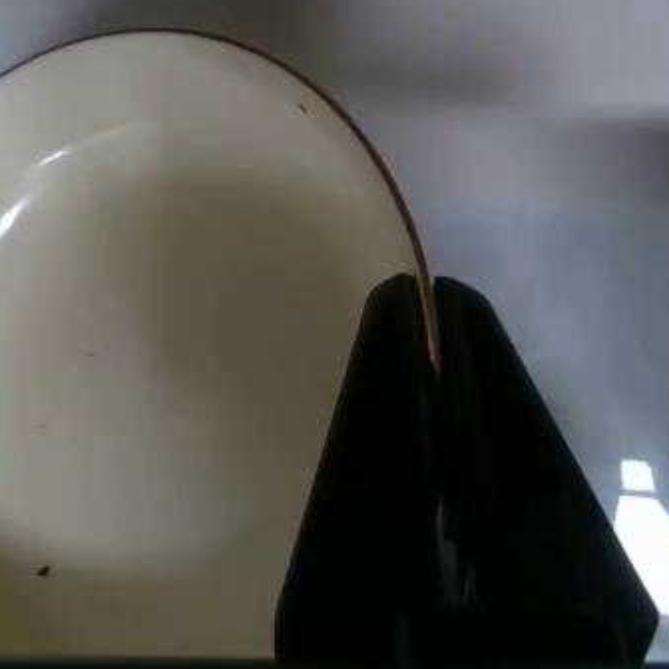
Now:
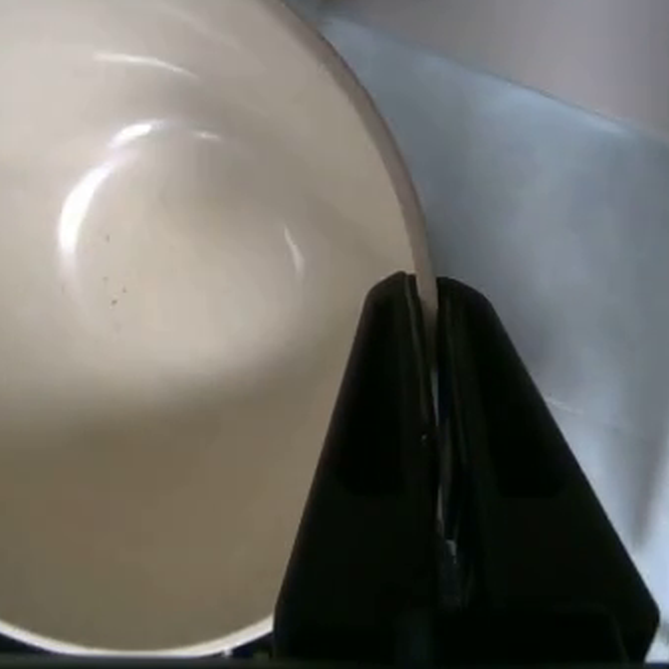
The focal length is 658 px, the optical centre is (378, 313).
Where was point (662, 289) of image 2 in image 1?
[667, 339]
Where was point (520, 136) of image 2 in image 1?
[472, 237]
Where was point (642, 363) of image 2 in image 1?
out of view
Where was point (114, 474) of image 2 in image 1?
out of view
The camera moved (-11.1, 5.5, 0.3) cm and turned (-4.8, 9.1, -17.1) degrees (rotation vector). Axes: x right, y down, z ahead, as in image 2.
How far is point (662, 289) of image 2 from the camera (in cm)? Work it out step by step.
Same point in image 1: (667, 339)
Lens distortion: small
Corrected for the turn = (667, 339) rotated by (4.8, -9.1, 17.1) degrees = (539, 349)
Disparity in x = 539 - 662 = -123 px
Pixels from centre = 539 - 378 = 161 px
Depth = (focal length * move right - pixels from centre * move ahead) / disparity = (658 * (-11.1) - 161 * 0.3) / (-123) = (-7303.8 - 48.3) / (-123) = -7352.1 / (-123) = 59.8 cm
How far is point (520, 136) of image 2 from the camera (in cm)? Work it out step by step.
Same point in image 1: (472, 237)
Lens distortion: small
Corrected for the turn = (472, 237) rotated by (4.8, -9.1, 17.1) degrees = (395, 198)
Disparity in x = 395 - 520 = -125 px
Pixels from centre = 395 - 378 = 17 px
Depth = (focal length * move right - pixels from centre * move ahead) / disparity = (658 * (-11.1) - 17 * 0.3) / (-125) = (-7303.8 - 5.1) / (-125) = -7308.9 / (-125) = 58.5 cm
